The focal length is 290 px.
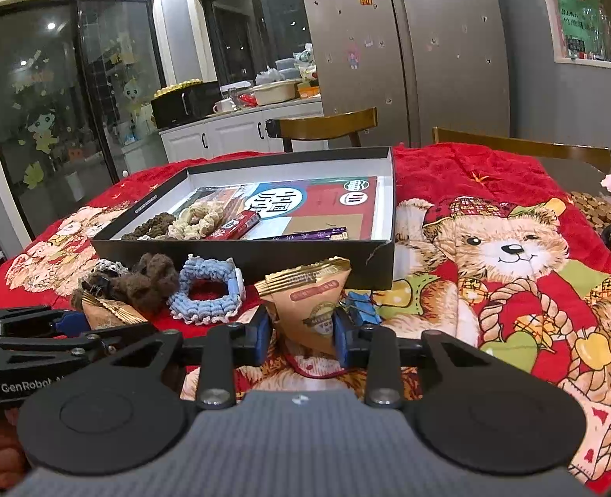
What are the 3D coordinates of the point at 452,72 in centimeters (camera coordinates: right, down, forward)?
(65.8, -77.6, 100.0)

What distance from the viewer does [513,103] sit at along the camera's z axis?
40.11 inches

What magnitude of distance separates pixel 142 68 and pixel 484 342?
269.0cm

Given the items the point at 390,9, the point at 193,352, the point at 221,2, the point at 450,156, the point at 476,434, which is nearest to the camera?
the point at 476,434

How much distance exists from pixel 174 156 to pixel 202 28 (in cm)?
113.9

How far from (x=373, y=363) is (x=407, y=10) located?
141.2cm

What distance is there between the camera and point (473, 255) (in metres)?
0.203

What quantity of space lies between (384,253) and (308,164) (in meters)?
0.236

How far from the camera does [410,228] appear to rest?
25.6 centimetres

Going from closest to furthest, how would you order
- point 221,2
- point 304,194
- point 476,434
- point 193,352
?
point 476,434, point 193,352, point 304,194, point 221,2

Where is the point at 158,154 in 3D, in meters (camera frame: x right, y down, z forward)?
(-1.239, -0.787, 2.148)

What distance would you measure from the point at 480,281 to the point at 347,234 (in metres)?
0.112

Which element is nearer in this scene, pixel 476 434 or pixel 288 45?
pixel 476 434

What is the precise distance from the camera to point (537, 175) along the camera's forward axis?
11.34 inches

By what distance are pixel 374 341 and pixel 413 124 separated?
1353 mm

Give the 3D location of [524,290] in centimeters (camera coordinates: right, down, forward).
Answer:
(15.1, 3.0, 15.8)

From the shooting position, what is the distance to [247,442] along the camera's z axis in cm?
4.3

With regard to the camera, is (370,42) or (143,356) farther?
(370,42)

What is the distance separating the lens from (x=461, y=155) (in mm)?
375

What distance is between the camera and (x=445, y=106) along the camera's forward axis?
1100 mm

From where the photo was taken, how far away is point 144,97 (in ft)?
6.144

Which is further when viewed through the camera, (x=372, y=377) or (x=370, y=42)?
(x=370, y=42)

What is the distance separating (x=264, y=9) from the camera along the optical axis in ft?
5.497
